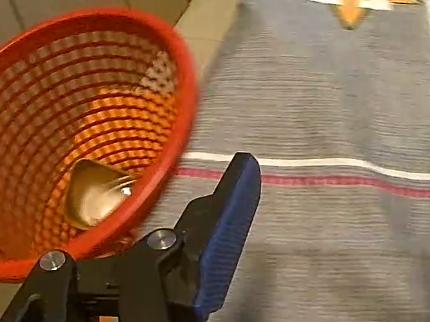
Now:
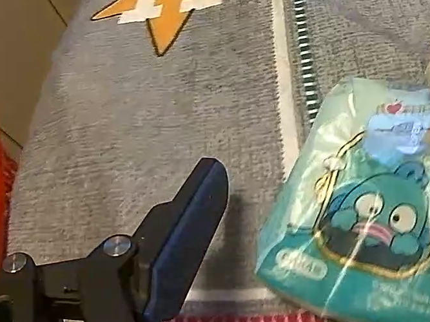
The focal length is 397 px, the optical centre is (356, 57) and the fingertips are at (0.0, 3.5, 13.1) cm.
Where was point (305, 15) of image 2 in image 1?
out of view
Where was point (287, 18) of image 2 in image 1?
out of view
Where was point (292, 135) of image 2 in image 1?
out of view
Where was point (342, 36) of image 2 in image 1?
out of view
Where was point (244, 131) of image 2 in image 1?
[419, 87]
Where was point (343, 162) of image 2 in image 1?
out of view
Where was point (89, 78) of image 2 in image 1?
[288, 27]
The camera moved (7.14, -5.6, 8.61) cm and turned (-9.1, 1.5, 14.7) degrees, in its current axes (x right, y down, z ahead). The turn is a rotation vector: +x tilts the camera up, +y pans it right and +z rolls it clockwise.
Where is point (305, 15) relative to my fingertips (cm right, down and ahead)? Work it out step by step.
In image 1: out of view, so can't triangulate
Depth: about 17.9 cm
Right of the camera = (x - centre x) * depth / focal length = (305 - 356) * 17.9 / 397 = -2.3 cm
Down from the camera = (y - centre y) * depth / focal length = (15 - 57) * 17.9 / 397 = -1.9 cm
Offset = (right, down, depth) - fingertips = (-2.3, -1.9, 17.9) - (0.0, 3.5, 13.1) = (-2.3, -5.4, 4.8) cm
Between the fingers? no
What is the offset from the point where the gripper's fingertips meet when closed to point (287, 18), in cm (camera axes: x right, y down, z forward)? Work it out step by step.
In image 1: out of view, so can't triangulate
Depth: about 17.9 cm
Right of the camera = (x - centre x) * depth / focal length = (287 - 356) * 17.9 / 397 = -3.1 cm
Down from the camera = (y - centre y) * depth / focal length = (18 - 57) * 17.9 / 397 = -1.8 cm
Offset = (right, down, depth) - fingertips = (-3.1, -1.8, 17.9) - (0.0, 3.5, 13.1) = (-3.1, -5.3, 4.8) cm
Between the fingers? no
